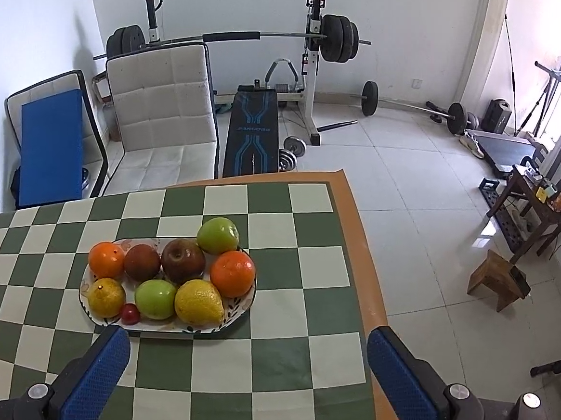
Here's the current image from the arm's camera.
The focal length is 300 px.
<question>From the green apple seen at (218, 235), is the small red fruit seen at (130, 315) down or up in the frame?</question>
<answer>Down</answer>
<question>Getting the fruit plate seen at (237, 307) to the small red fruit seen at (130, 315) means moving it which way on screen, right or left?</question>
<answer>Left</answer>
<question>Is the green apple too wide for the fingers, given they open to 1 in?</question>
<answer>Yes</answer>
<question>Going by the photo, to move the green apple to where the small red fruit seen at (130, 315) is, would you go right or left?</question>
<answer>Left</answer>
